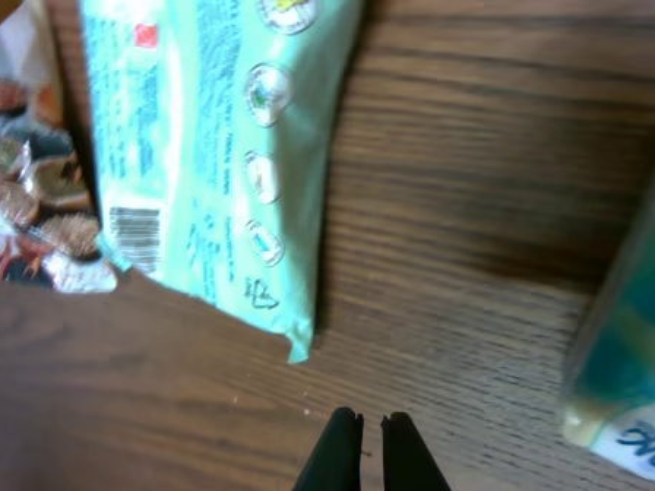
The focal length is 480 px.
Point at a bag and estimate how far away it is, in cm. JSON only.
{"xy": [8, 214], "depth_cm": 15.7}
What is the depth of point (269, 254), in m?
0.121
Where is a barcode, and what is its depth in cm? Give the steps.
Pixel: (135, 221)
Edge pixels: (114, 240), (160, 240)
Size in the image = 160 - 114 = 46 px
True size ~ 1.3 cm
Distance from the camera = focal length * true size / size in the image = 480 * 1.3 / 46 = 13.6 cm
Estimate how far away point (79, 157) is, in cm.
17.3
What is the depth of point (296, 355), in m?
0.145
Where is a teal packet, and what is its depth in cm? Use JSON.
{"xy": [217, 72], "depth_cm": 10.5}
